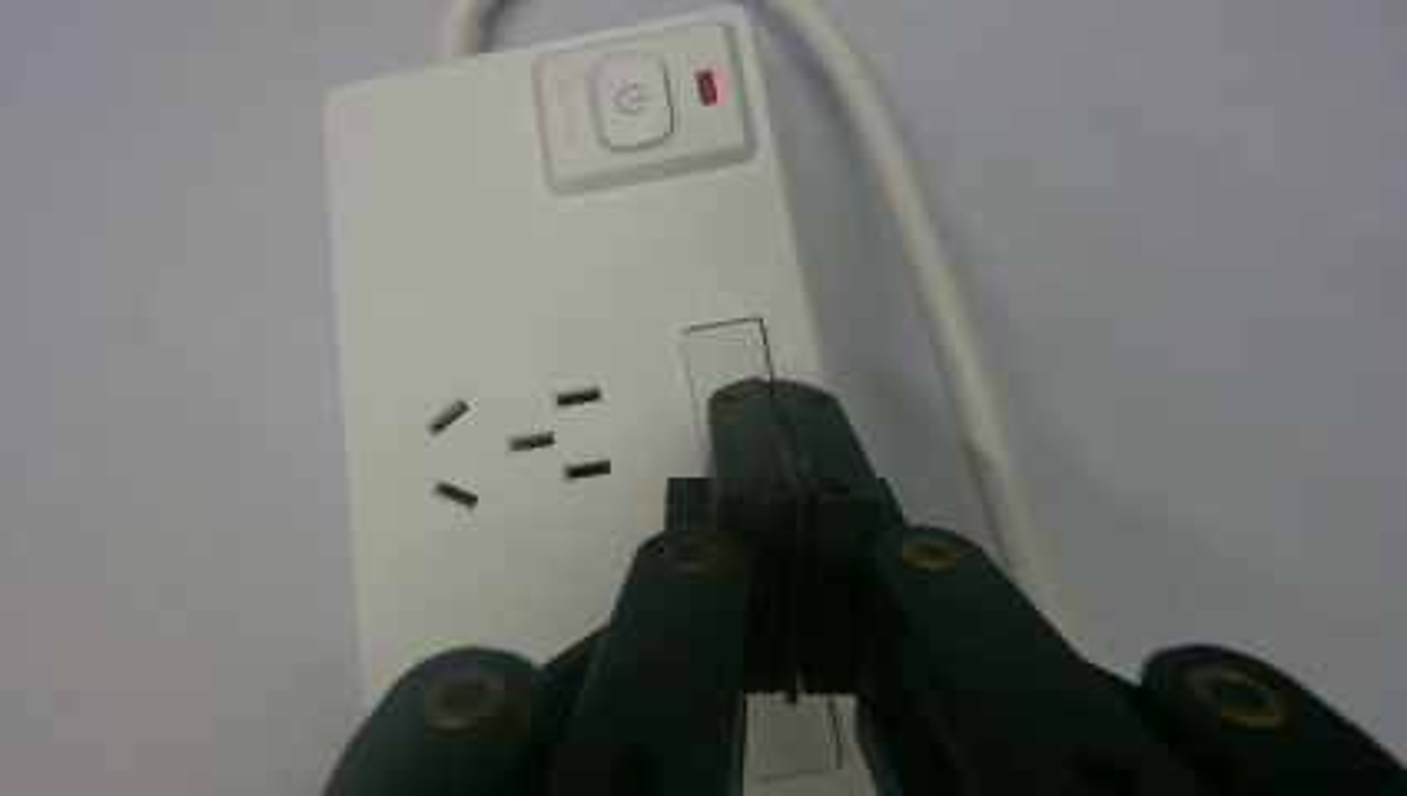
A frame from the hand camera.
depth from camera for the red indicator 0.129 m.
depth from camera for the narrow rectangular panel 0.122 m.
depth from camera for the power button 0.129 m.
depth from camera for the socket 0.123 m.
Would you say the power button is wider than 0.03 m? Return a boolean. False
